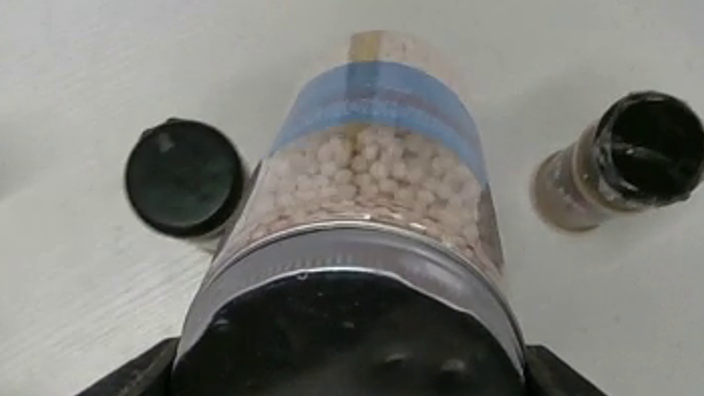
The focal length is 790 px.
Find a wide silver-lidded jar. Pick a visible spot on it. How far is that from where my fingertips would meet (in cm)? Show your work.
Where the fingertips would meet: pixel (356, 358), depth ≈ 14.9 cm
Wide silver-lidded jar: pixel (346, 386), depth ≈ 12.0 cm
Forward = object depth - fingertip depth = 12.0 - 14.9 = -2.9 cm
Right of the fingertips ≈ 0.0 cm
Down from the fingertips ≈ 0.1 cm
Distance = √(forward² + right² + down²) = √((-2.9)² + 0.0² + 0.1²) = 2.9 cm
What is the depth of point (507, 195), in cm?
37.4
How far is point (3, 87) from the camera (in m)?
0.37
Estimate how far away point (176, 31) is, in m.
0.37
